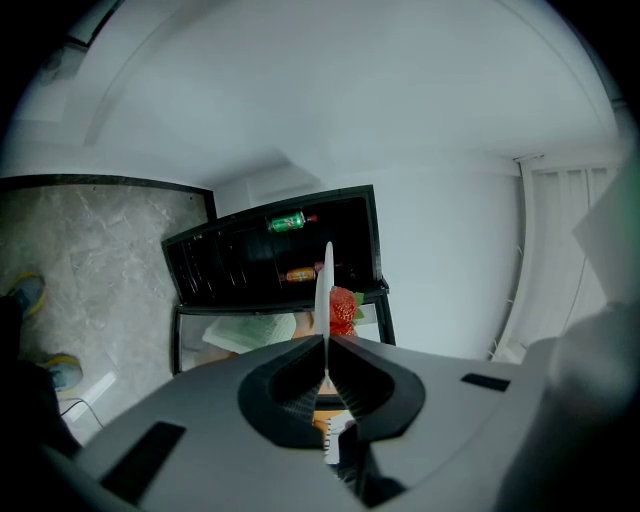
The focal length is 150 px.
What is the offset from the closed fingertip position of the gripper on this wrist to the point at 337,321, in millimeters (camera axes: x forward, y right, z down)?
(11, 6, 1)

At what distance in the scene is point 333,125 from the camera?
52.0 centimetres

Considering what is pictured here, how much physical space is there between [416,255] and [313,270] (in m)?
0.702

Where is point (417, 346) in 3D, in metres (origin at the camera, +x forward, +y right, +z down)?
(0.994, 0.776, 0.721)

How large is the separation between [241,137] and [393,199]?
0.864 metres

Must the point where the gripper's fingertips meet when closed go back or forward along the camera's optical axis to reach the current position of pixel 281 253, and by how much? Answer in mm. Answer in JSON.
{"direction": "forward", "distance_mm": 649}

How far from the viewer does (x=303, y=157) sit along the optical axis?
746 mm

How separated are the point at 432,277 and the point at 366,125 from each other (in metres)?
0.986

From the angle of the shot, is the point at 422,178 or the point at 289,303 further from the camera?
the point at 422,178

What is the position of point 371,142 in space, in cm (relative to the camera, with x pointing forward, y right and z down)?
(66.3, 26.5, -60.8)

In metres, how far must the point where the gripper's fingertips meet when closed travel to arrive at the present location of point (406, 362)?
0.063

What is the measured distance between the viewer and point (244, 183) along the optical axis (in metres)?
0.879

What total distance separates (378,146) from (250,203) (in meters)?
0.871

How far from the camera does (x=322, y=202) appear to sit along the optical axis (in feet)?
1.625

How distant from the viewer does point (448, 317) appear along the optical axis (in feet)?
3.014

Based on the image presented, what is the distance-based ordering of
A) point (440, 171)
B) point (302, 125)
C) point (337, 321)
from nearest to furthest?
1. point (337, 321)
2. point (302, 125)
3. point (440, 171)

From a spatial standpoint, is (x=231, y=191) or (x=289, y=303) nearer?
(x=289, y=303)

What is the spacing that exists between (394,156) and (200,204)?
1.355 meters

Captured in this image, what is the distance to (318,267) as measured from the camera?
652mm

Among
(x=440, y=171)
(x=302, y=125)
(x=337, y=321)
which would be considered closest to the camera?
(x=337, y=321)

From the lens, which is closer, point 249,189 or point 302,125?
point 302,125

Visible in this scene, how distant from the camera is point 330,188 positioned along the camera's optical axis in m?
0.856

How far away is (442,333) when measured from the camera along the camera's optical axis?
945 millimetres

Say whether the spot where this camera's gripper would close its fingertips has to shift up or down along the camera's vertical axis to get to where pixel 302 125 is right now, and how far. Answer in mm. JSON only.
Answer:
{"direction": "up", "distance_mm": 591}

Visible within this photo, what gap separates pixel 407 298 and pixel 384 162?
898 mm

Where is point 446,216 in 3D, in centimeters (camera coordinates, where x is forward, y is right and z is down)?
(81.7, 83.1, -27.3)

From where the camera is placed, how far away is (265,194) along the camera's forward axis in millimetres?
892
